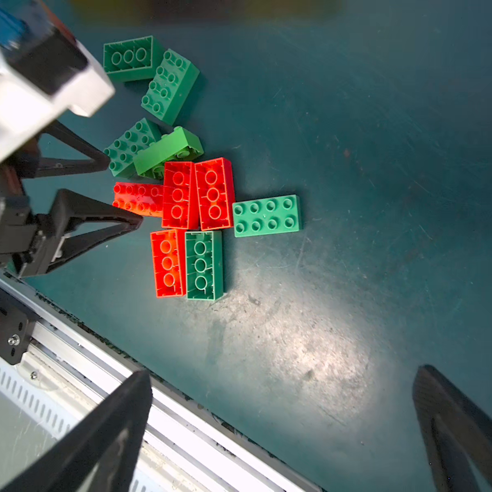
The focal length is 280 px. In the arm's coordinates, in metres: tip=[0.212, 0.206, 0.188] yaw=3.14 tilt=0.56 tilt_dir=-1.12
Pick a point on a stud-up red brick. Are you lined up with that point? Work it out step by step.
Stud-up red brick: pixel (137, 199)
Going straight down, the gripper lands at: (318, 291)
Gap right in the picture ≈ -0.190 m
Gap up in the picture ≈ 0.089 m
Picture right, in the arm's axes = (cos(yaw), sin(yaw)) = (cos(3.14), sin(3.14)) = (-1.000, 0.002)
Picture up, in the arm's axes = (-sin(yaw), cos(yaw)) = (-0.002, -1.000)
Move = gap right × picture right + gap up × picture up = -0.190 × (-1.000, 0.002) + 0.089 × (-0.002, -1.000) = (0.190, -0.089) m
New position = tip + move = (0.212, 0.206) + (0.190, -0.089) = (0.402, 0.117) m
Distance to move = √(0.190² + (-0.089)²) = 0.210 m
Lined up (within 0.02 m)? 0.210 ≥ 0.02, so no
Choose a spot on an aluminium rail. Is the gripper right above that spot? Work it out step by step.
Aluminium rail: pixel (176, 409)
Going straight down, the gripper lands at: (318, 291)
Gap right in the picture ≈ -0.155 m
Gap up in the picture ≈ -0.125 m
Picture right, in the arm's axes = (cos(yaw), sin(yaw)) = (cos(3.14), sin(3.14)) = (-1.000, 0.002)
Picture up, in the arm's axes = (-sin(yaw), cos(yaw)) = (-0.002, -1.000)
Move = gap right × picture right + gap up × picture up = -0.155 × (-1.000, 0.002) + (-0.125) × (-0.002, -1.000) = (0.155, 0.125) m
New position = tip + move = (0.212, 0.206) + (0.155, 0.125) = (0.367, 0.331) m
Distance to move = √(0.155² + 0.125²) = 0.199 m
Lined up (within 0.02 m)? 0.199 ≥ 0.02, so no
